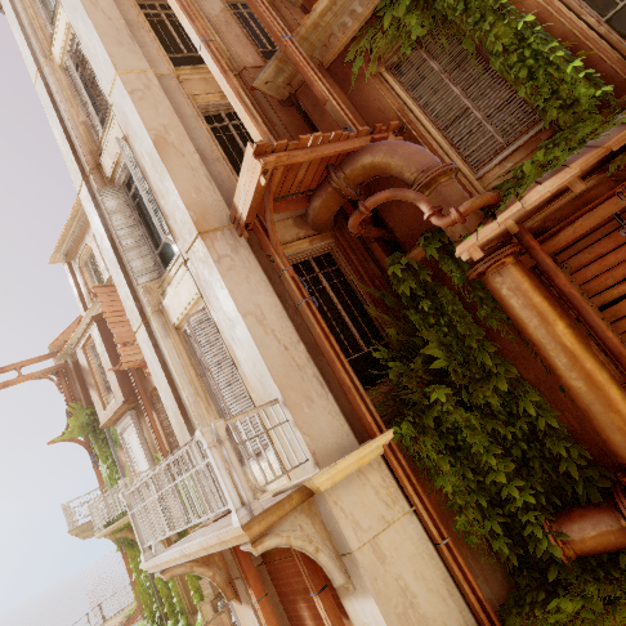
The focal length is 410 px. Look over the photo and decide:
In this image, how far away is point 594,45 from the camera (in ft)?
18.1

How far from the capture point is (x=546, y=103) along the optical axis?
5948mm

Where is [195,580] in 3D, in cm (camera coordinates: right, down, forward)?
(-414, 922, 1439)

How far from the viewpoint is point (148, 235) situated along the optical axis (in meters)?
8.38

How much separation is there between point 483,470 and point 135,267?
6.91 metres

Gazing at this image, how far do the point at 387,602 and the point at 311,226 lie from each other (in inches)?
215

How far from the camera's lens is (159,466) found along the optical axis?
222 inches

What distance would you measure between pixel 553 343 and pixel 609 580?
2.58 meters

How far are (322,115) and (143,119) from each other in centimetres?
322

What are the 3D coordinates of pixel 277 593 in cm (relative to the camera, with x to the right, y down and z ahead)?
(-60, 443, 673)

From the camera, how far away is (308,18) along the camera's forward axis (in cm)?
698

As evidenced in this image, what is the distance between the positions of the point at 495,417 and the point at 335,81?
625cm

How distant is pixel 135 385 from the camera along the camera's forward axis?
15.7m

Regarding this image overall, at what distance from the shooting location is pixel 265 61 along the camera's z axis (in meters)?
9.22

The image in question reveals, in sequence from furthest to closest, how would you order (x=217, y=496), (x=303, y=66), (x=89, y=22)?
(x=89, y=22) → (x=303, y=66) → (x=217, y=496)

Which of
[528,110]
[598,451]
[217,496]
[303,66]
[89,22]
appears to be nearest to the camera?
[217,496]

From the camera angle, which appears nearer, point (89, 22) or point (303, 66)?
point (303, 66)

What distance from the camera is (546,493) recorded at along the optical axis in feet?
18.4

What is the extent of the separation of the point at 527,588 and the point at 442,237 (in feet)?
14.8

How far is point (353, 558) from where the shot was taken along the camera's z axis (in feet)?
16.4

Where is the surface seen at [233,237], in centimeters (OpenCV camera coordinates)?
(-129, -122, 647)
